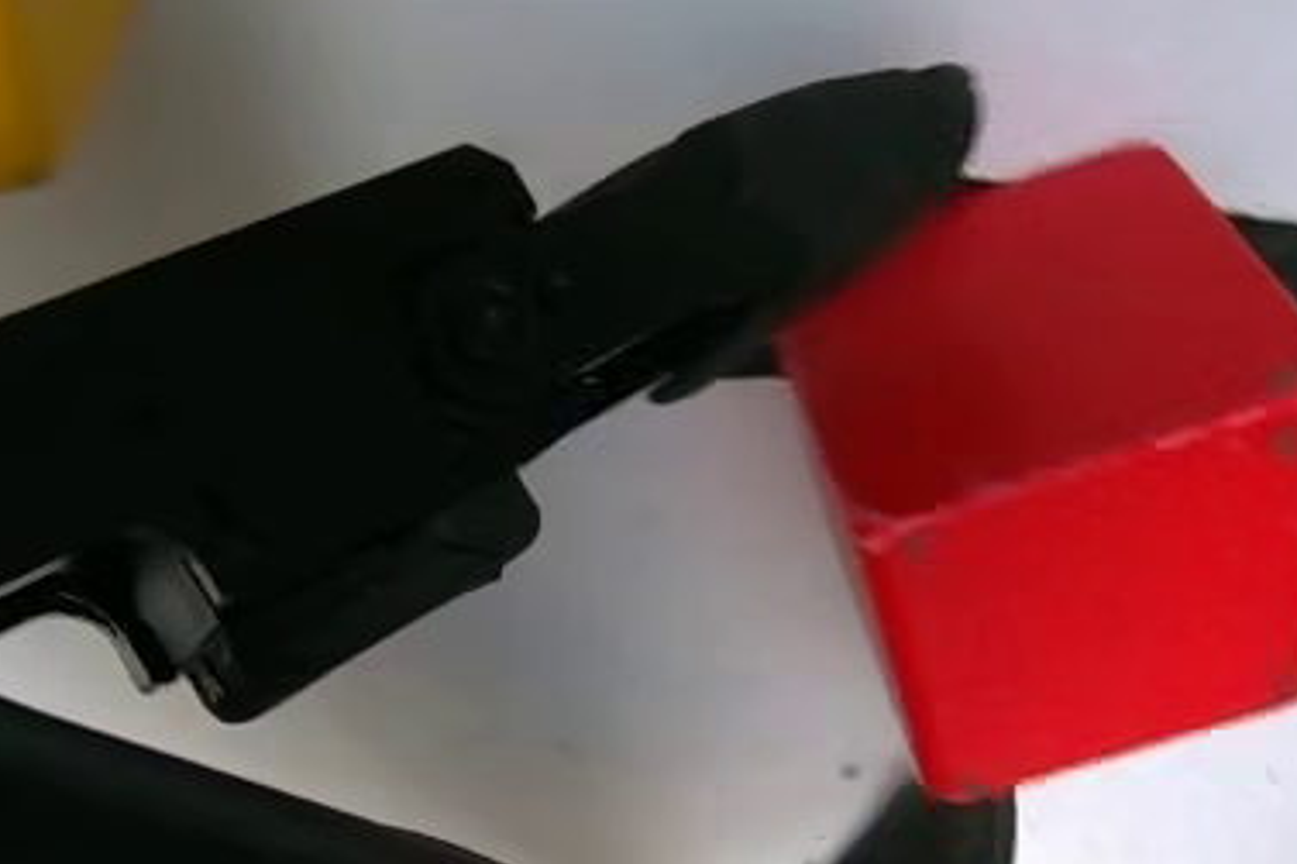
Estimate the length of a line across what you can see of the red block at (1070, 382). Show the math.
Real size ≈ 6.4 cm
Endpoints: (1005, 185), (1185, 731)
Size in pixels = √((1185 − 1005)² + (731 − 185)²) = 575 px
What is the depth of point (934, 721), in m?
0.147
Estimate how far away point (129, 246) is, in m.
0.147
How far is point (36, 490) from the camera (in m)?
0.075
